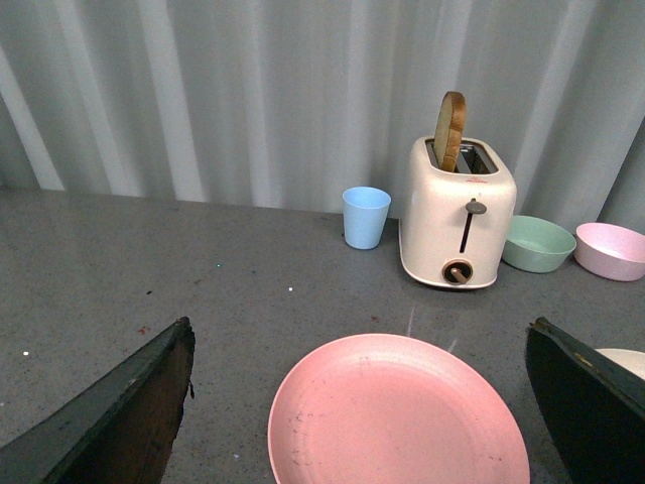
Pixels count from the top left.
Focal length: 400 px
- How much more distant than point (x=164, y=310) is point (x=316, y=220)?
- 23 cm
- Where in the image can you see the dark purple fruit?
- This photo doesn't show any dark purple fruit.
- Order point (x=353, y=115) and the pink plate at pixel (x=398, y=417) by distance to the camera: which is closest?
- The pink plate at pixel (x=398, y=417)
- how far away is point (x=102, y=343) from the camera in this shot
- 46 cm
